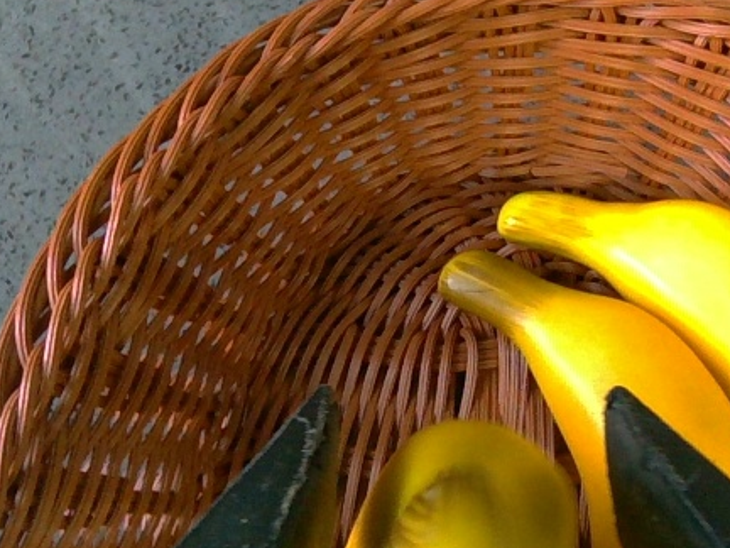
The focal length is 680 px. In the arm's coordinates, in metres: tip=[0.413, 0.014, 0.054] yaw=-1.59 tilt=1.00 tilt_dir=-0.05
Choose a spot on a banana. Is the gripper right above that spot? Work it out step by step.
Banana: at (458, 543)
Going straight down, the gripper lands at: (463, 422)
Offset right in the image: about -0.002 m
Offset up in the image: about -0.019 m
Image right, in the arm's axes = (cos(yaw), sin(yaw)) = (cos(-1.59), sin(-1.59)) = (-0.019, -1.000)
Image up, in the arm's axes = (-sin(yaw), cos(yaw)) = (1.000, -0.019)
Move = offset right * image right + offset up * image up = -0.002 * (-0.019, -1.000) + (-0.019) * (1.000, -0.019) = (-0.019, 0.002) m
Target = tip + move = (0.413, 0.014) + (-0.019, 0.002) = (0.394, 0.016) m
Length of the move = sqrt((-0.019)^2 + 0.002^2) = 0.019 m
Lined up (within 0.02 m)? 0.019 < 0.02, so yes
